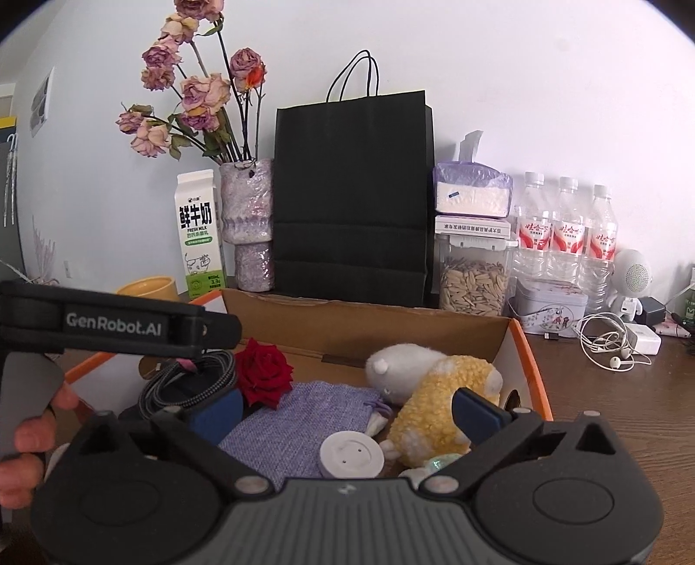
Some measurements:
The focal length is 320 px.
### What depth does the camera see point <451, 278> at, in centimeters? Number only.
43.0

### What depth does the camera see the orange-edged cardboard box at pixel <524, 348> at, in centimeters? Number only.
21.7

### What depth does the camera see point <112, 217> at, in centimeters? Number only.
84.3

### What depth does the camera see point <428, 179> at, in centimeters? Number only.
39.9

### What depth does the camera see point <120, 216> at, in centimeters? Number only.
82.2

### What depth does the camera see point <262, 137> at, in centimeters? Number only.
57.0

